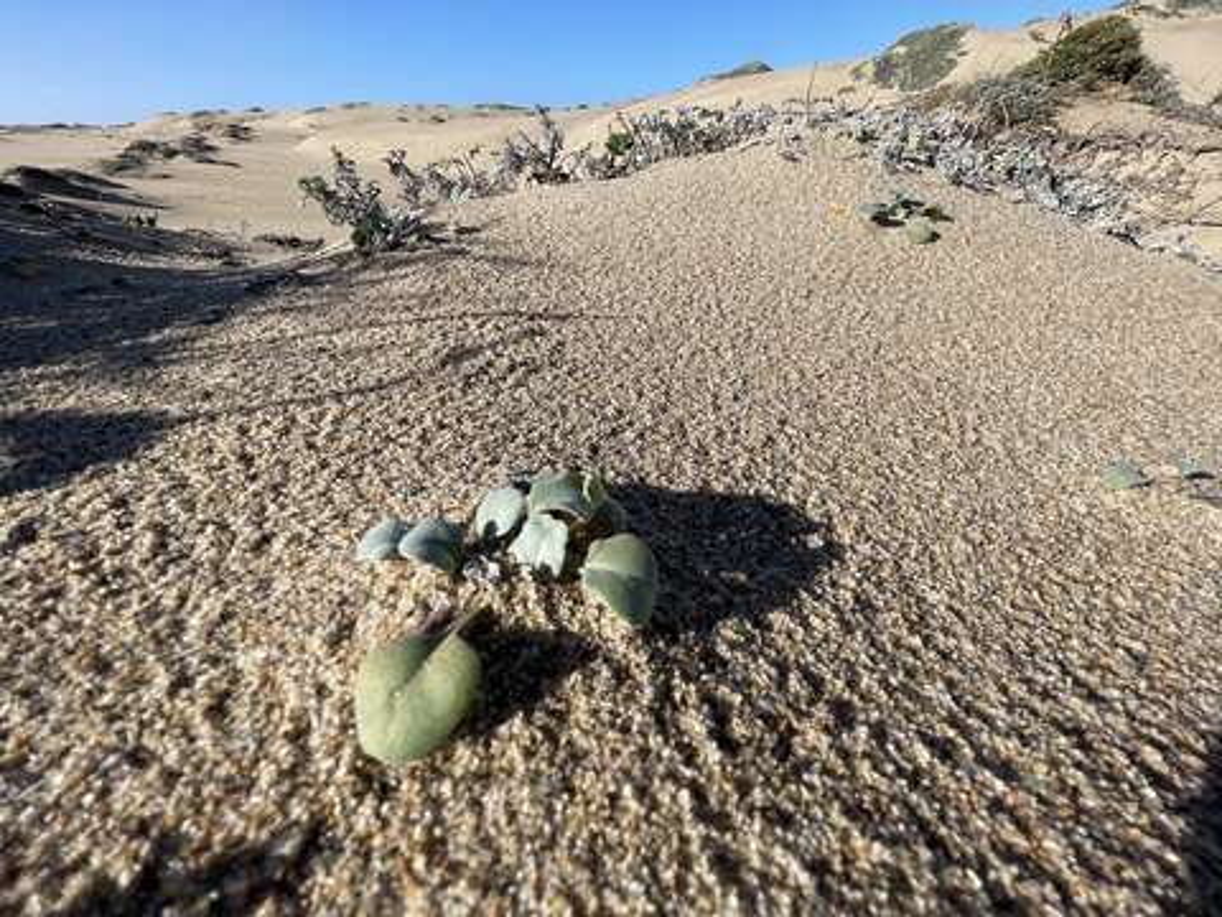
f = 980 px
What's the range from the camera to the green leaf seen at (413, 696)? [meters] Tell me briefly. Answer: From the viewpoint of this photo, the green leaf seen at (413, 696) is 0.192 m away.
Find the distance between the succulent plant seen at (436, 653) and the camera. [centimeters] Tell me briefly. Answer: The succulent plant seen at (436, 653) appears at a camera distance of 20.1 cm.
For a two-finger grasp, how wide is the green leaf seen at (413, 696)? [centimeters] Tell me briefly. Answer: For the green leaf seen at (413, 696), the width is 2.9 cm.
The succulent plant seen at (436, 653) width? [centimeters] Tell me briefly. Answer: The succulent plant seen at (436, 653) has a width of 7.4 cm.
